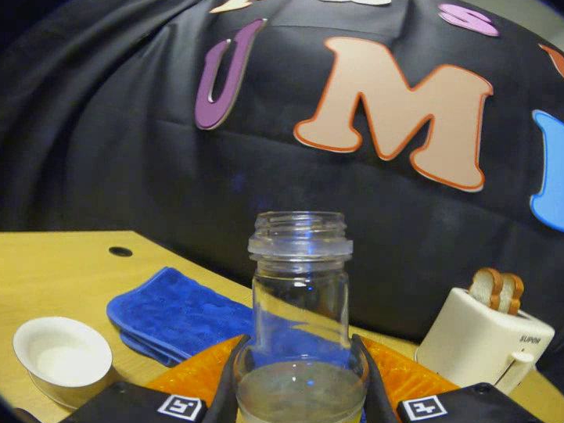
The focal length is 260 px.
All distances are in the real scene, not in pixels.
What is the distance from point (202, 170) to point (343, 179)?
32.3 centimetres

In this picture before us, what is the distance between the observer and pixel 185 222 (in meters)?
0.586

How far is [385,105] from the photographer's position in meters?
0.400

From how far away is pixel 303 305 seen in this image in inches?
3.24

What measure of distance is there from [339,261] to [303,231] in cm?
1.9

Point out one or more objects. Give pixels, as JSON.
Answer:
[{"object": "white open teacup", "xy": [62, 353]}, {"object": "clear glass water bottle", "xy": [300, 351]}]

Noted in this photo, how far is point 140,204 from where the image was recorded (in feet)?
2.139

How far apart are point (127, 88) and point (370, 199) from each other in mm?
874

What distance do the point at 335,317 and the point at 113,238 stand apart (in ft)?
2.320

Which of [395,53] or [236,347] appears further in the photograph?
[395,53]

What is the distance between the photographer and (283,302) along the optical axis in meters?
0.083

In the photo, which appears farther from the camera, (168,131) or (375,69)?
(168,131)

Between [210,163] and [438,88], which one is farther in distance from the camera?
[210,163]

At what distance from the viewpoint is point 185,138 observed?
0.582 meters

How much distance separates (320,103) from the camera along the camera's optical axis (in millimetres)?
445

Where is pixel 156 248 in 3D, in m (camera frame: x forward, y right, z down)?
(0.626, -0.354, 0.108)

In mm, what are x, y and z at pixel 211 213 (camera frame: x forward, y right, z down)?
(554, -161, 2)

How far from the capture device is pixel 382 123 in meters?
0.404
